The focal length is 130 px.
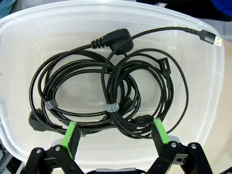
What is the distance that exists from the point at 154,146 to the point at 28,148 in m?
0.282

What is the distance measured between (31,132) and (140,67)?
0.754 feet

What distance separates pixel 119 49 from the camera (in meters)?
0.190

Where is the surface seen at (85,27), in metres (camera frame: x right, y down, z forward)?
(-0.045, -0.095, 0.180)

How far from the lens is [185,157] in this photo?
0.287 ft

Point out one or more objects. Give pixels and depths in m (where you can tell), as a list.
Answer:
- moulded plug (116, 38): 0.182 m
- USB plug (212, 38): 0.129 m
- small grey tie (112, 106)

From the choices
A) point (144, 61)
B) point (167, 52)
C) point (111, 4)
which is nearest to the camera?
point (111, 4)

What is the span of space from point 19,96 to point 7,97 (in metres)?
0.040

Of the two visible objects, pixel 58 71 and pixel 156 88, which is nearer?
pixel 58 71

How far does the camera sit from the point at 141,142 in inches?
11.62

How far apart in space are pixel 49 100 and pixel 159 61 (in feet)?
0.647

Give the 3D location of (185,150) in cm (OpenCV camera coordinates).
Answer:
(5.8, 5.1, 9.0)

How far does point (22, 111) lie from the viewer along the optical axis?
20.5 cm

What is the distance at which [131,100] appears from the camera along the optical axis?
0.725 ft

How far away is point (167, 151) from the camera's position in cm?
8.7

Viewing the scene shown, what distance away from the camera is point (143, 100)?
259 mm

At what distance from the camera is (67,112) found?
0.204 m

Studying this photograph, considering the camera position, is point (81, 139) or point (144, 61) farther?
point (81, 139)
